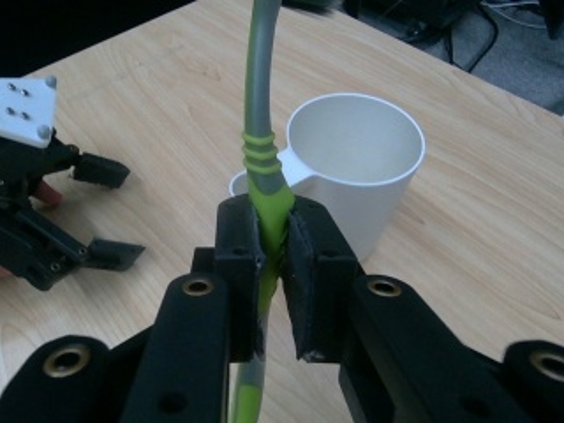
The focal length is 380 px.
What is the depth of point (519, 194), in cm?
30.2
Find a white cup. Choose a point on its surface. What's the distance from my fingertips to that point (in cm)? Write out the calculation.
Where the fingertips would meet: pixel (260, 233), depth ≈ 11.2 cm
White cup: pixel (351, 157), depth ≈ 26.4 cm
Forward = object depth - fingertip depth = 26.4 - 11.2 = 15.2 cm
Right of the fingertips ≈ 7.5 cm
Down from the fingertips ≈ -4.3 cm
Straight-line distance = sqrt(forward^2 + right^2 + down^2) = sqrt(15.2^2 + 7.5^2 + (-4.3)^2) = 17.5 cm
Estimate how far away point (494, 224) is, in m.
0.287
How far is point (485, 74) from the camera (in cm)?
136.1
